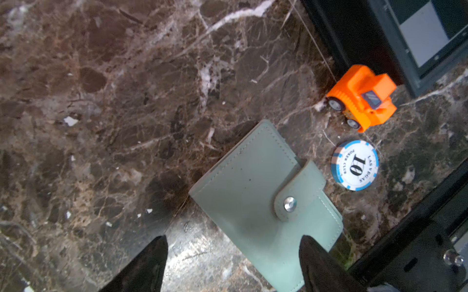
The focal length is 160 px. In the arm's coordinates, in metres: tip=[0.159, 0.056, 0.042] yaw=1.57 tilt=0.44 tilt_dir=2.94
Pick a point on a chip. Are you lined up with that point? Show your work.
Chip: at (355, 164)
Spot straight below the gripper: (227, 226)
Offset right in the image: about 0.108 m
Offset up in the image: about 0.038 m
Image right, in the arm's axes = (cos(yaw), sin(yaw)) = (cos(1.57), sin(1.57)) = (0.001, 1.000)
Image up, in the arm's axes = (-sin(yaw), cos(yaw)) = (-1.000, 0.001)
Move = offset right * image right + offset up * image up = 0.108 * (0.001, 1.000) + 0.038 * (-1.000, 0.001) = (-0.038, 0.108) m
Goal = tip + move = (0.159, 0.056) + (-0.038, 0.108) = (0.121, 0.164) m
Distance to move = sqrt((-0.038)^2 + 0.108^2) = 0.114 m
Lined up (within 0.02 m)? 0.114 >= 0.02, so no
